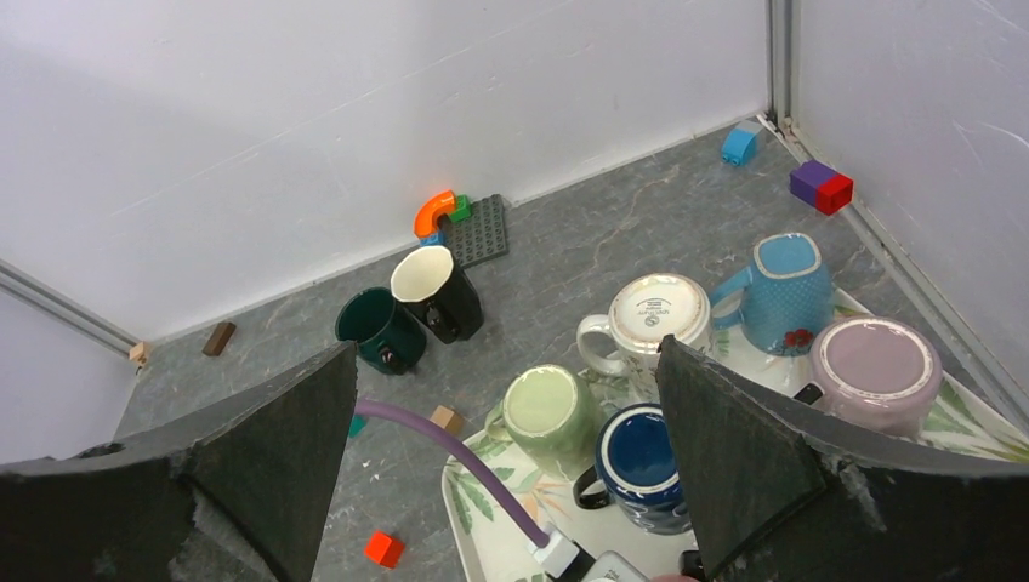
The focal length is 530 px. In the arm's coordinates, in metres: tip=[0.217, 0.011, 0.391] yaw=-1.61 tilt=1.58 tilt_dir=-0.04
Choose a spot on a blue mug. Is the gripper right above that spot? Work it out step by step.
Blue mug: at (784, 312)
Going straight down, the gripper lands: below the image
Offset right in the image ≈ 0.129 m
Offset up in the image ≈ 0.198 m
Image right, in the arm's axes = (cos(yaw), sin(yaw)) = (cos(-1.61), sin(-1.61)) = (-0.039, -0.999)
Image up, in the arm's axes = (-sin(yaw), cos(yaw)) = (0.999, -0.039)
Move = offset right * image right + offset up * image up = 0.129 * (-0.039, -0.999) + 0.198 * (0.999, -0.039) = (0.193, -0.137) m
Target = tip + move = (0.217, 0.011) + (0.193, -0.137) = (0.410, -0.126) m
Distance to move = sqrt(0.193^2 + (-0.137)^2) = 0.237 m
Lined up (within 0.02 m)? 0.237 >= 0.02, so no
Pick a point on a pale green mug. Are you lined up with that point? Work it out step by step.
Pale green mug: at (547, 417)
Going straight down, the gripper lands: below the image
Offset right in the image ≈ -0.085 m
Offset up in the image ≈ 0.127 m
Image right, in the arm's axes = (cos(yaw), sin(yaw)) = (cos(-1.61), sin(-1.61)) = (-0.039, -0.999)
Image up, in the arm's axes = (-sin(yaw), cos(yaw)) = (0.999, -0.039)
Move = offset right * image right + offset up * image up = -0.085 * (-0.039, -0.999) + 0.127 * (0.999, -0.039) = (0.130, 0.080) m
Target = tip + move = (0.217, 0.011) + (0.130, 0.080) = (0.347, 0.091) m
Distance to move = sqrt(0.130^2 + 0.080^2) = 0.153 m
Lined up (within 0.02 m)? 0.153 >= 0.02, so no
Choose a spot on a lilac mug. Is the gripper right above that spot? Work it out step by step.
Lilac mug: at (876, 370)
Going straight down, the gripper lands: below the image
Offset right in the image ≈ 0.169 m
Offset up in the image ≈ 0.118 m
Image right, in the arm's axes = (cos(yaw), sin(yaw)) = (cos(-1.61), sin(-1.61)) = (-0.039, -0.999)
Image up, in the arm's axes = (-sin(yaw), cos(yaw)) = (0.999, -0.039)
Move = offset right * image right + offset up * image up = 0.169 * (-0.039, -0.999) + 0.118 * (0.999, -0.039) = (0.111, -0.173) m
Target = tip + move = (0.217, 0.011) + (0.111, -0.173) = (0.328, -0.162) m
Distance to move = sqrt(0.111^2 + (-0.173)^2) = 0.206 m
Lined up (within 0.02 m)? 0.206 >= 0.02, so no
